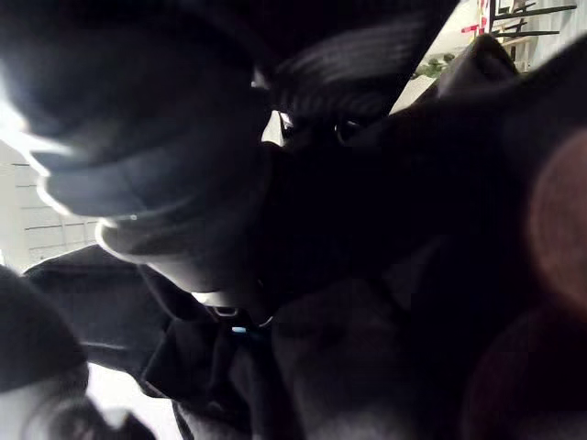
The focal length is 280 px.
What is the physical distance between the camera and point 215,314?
0.085m

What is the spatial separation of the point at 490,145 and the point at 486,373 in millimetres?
51

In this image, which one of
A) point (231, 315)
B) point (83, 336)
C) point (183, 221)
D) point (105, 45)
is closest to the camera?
point (105, 45)

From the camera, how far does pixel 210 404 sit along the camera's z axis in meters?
0.083

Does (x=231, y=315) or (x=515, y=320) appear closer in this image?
(x=515, y=320)

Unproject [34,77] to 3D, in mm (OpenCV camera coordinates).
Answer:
(-28, -17, 30)

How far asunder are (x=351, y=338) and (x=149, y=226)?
5.6 cm

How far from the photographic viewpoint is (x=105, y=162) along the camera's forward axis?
0.142ft

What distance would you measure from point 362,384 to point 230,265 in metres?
0.043

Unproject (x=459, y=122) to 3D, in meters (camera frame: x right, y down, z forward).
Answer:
(0.042, -0.026, 0.067)

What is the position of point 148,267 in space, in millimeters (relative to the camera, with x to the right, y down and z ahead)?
(-38, 10, 78)

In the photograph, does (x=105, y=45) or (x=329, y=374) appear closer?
(x=105, y=45)

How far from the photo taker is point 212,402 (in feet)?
0.272

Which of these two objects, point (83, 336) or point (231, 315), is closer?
point (231, 315)

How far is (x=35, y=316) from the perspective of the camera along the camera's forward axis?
0.067 meters

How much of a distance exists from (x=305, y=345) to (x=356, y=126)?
6.3cm

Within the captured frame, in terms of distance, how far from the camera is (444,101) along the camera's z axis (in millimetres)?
69

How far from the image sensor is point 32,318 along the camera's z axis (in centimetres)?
6.7

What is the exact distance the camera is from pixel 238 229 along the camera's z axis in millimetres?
64

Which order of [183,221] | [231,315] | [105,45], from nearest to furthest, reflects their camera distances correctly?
[105,45] < [183,221] < [231,315]

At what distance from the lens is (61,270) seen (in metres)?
0.107

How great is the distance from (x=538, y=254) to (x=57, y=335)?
115 millimetres

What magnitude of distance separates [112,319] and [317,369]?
0.076 meters
